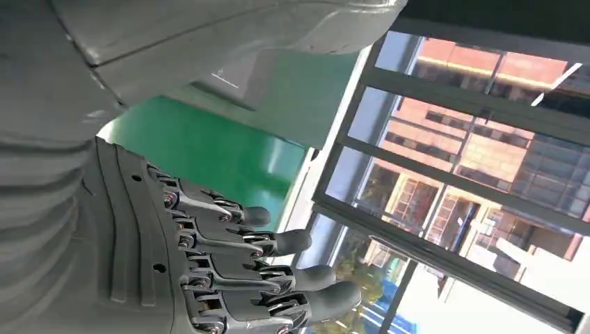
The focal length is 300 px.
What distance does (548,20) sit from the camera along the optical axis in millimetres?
249

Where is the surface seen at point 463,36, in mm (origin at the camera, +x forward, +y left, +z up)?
(285, -160, 127)

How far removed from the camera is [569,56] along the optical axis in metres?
0.253

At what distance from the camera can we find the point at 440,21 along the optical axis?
0.286 metres

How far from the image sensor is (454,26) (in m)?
0.280

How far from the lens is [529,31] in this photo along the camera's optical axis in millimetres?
254

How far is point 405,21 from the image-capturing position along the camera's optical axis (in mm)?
304

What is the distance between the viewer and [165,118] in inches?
13.76

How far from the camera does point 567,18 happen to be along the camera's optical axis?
24.3cm

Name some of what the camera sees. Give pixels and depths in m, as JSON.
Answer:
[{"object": "conveyor", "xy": [202, 139], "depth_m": 0.413}]

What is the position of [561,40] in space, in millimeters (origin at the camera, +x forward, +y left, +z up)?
(243, -216, 105)
